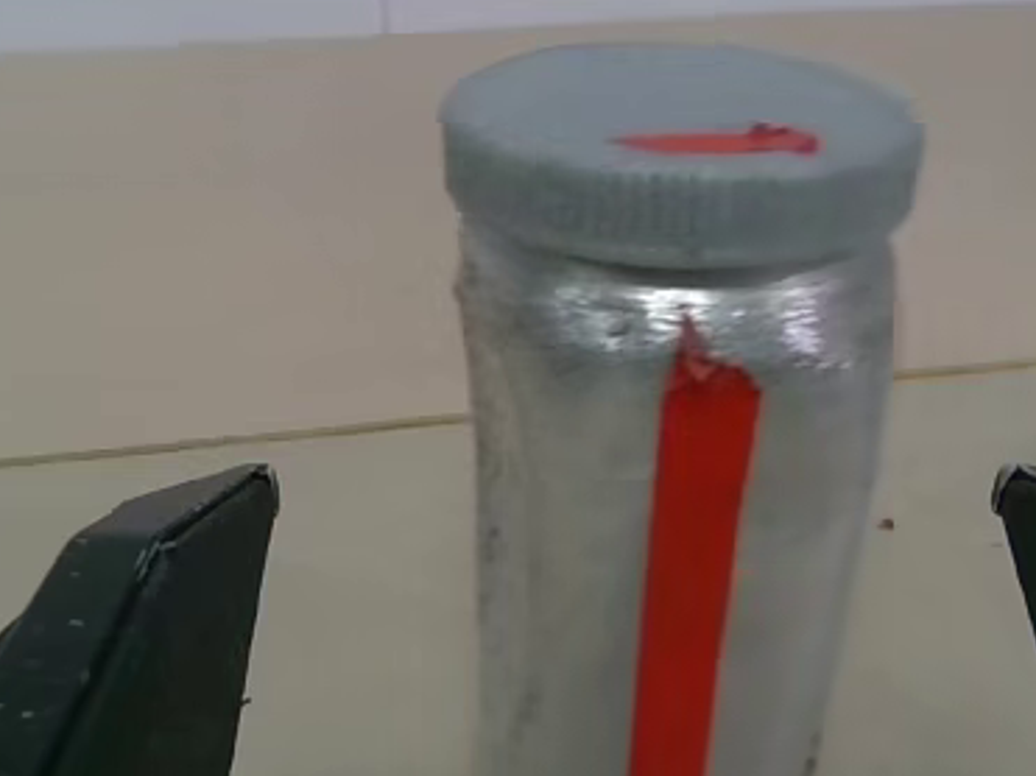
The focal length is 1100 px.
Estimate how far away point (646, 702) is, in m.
0.12
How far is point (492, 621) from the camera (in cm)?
13.5
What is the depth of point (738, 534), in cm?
11.1
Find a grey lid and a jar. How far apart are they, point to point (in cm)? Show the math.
Grey lid: at (551, 129), depth ≈ 10.3 cm
Jar: at (682, 210), depth ≈ 9.5 cm
Gap across the image ≈ 1.5 cm
Depth gap = 10.3 − 9.5 = 0.8 cm
Straight-line distance = √(gap across the image² + depth gap²) = √(1.5² + 0.8²) = 1.7 cm
